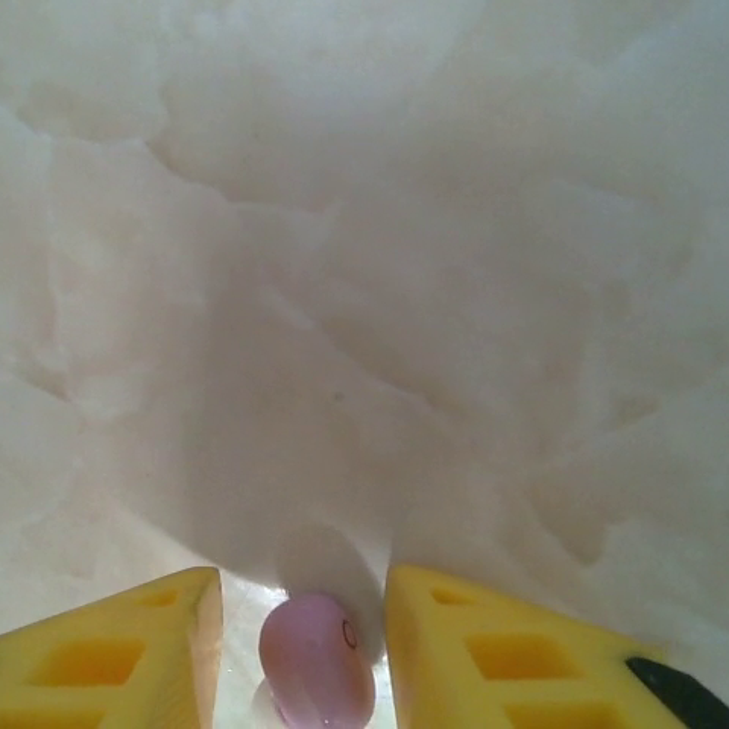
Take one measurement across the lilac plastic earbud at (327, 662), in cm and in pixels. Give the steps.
True size ≈ 1.4 cm
Edge pixels: (270, 684), (360, 651)
Apparent size = √((360 - 270)² + (684 - 651)²) = 96 px
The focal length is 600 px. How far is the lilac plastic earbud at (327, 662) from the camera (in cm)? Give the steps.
Distance = focal length · true size / apparent size = 600 · 1.4 / 96 = 8.8 cm
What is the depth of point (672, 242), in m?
0.07
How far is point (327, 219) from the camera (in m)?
0.08
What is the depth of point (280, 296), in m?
0.09
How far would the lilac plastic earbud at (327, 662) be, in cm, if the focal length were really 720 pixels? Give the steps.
Distance = focal length · true size / apparent size = 720 · 1.4 / 96 = 10.5 cm
